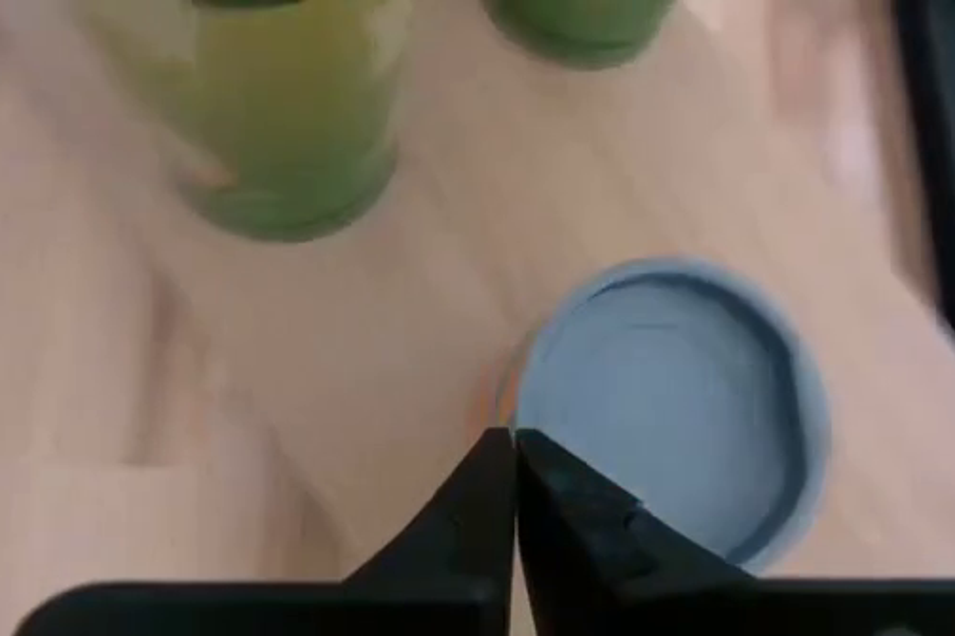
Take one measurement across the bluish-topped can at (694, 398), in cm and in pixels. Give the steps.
Actual size ≈ 7.3 cm
Edge pixels: (554, 312), (821, 477)
Apparent size = √((821 − 554)² + (477 − 312)²) = 314 px
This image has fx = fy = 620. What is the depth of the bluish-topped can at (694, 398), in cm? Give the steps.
Depth = focal length × actual size / apparent size = 620 × 7.3 / 314 = 14.4 cm
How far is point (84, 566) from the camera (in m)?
0.186
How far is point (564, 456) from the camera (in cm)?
9.3
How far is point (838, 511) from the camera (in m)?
0.185
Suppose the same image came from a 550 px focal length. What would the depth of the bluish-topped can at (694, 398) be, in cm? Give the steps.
Depth = focal length × actual size / apparent size = 550 × 7.3 / 314 = 12.8 cm
